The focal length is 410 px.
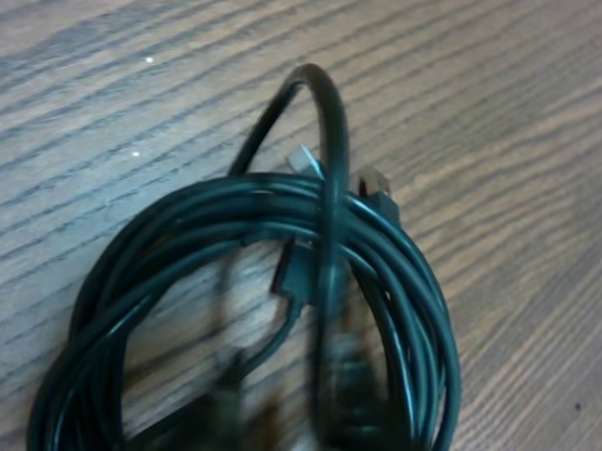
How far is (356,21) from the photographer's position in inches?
7.13

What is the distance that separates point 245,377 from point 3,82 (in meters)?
0.12

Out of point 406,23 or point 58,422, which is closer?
point 58,422

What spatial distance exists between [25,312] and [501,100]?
0.22m

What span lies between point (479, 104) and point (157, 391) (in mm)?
187

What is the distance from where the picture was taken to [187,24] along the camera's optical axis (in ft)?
0.50

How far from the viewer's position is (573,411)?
185 mm

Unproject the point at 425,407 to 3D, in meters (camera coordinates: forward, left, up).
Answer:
(0.129, -0.040, -0.058)

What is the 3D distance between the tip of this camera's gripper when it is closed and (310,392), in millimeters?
56

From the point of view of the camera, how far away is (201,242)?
124 millimetres

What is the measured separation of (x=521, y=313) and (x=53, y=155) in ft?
0.65

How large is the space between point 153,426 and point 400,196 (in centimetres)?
12.5

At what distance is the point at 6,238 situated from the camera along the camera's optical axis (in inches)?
4.73

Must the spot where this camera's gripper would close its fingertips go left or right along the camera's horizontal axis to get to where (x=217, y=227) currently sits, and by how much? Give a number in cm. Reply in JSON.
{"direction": "left", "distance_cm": 2.4}

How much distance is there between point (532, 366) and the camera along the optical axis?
7.15 inches

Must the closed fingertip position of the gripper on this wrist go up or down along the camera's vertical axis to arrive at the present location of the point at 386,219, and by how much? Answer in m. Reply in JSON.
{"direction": "up", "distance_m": 0.036}

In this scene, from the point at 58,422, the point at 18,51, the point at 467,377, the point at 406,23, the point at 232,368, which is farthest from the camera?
the point at 406,23

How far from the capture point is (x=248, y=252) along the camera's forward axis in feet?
0.48

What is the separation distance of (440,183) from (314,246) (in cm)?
7.4

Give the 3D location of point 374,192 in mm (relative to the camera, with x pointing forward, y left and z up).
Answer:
(164, -29, 13)

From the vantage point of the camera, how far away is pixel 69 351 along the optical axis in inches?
4.23

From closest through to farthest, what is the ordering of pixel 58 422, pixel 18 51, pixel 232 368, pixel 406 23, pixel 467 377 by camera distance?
1. pixel 232 368
2. pixel 58 422
3. pixel 18 51
4. pixel 467 377
5. pixel 406 23

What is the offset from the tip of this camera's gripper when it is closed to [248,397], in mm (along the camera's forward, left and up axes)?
(41, 16, -24)

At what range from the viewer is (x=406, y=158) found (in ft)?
0.58

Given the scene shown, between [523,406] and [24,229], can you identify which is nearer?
[24,229]

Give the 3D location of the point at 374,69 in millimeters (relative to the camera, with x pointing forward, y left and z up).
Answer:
(180, -32, 69)

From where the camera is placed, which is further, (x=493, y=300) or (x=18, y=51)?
(x=493, y=300)
